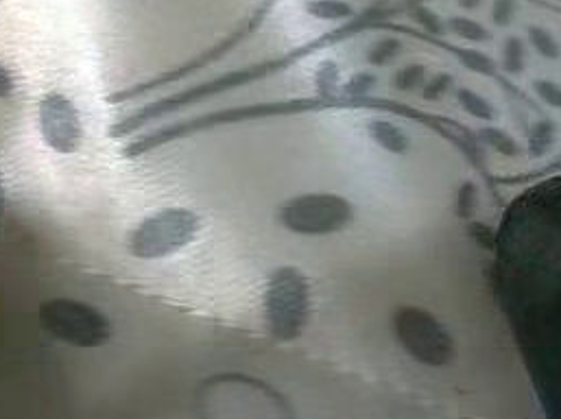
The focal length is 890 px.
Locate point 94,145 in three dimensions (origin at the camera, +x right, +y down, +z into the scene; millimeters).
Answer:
(-23, -8, 108)

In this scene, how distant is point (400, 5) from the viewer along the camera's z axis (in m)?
0.117

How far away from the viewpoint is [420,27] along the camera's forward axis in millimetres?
116

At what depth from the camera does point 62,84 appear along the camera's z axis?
110 millimetres

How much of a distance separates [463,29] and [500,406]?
0.158 feet

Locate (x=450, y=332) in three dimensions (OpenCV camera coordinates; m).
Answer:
(0.019, 0.014, 0.105)

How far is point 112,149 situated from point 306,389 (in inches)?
1.45

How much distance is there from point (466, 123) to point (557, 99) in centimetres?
1.3

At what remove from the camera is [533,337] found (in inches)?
3.57

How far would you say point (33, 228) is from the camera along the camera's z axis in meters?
0.105

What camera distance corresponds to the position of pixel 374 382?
0.332ft

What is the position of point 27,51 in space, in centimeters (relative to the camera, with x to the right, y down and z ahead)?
(-3.3, -2.1, 11.2)

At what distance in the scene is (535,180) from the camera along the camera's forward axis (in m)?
0.113

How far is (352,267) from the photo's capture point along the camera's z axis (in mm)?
105

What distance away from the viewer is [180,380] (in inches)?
3.89
